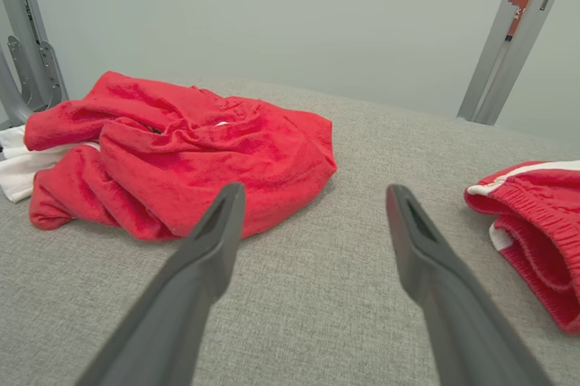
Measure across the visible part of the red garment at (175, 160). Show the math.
Real span ≈ 21.1 cm
Opposite edges: (25, 145), (330, 176)
Span in the image = sqrt((330 - 25)^2 + (176 - 145)^2) = 307 px
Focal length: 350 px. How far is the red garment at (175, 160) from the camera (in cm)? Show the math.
Distance = focal length * real span / span in the image = 350 * 21.1 / 307 = 24.1 cm
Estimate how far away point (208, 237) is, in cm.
8.3
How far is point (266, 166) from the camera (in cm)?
23.8
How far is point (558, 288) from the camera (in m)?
0.200
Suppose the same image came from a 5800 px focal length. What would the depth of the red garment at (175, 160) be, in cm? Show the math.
Distance = focal length * real span / span in the image = 5800 * 21.1 / 307 = 398.6 cm
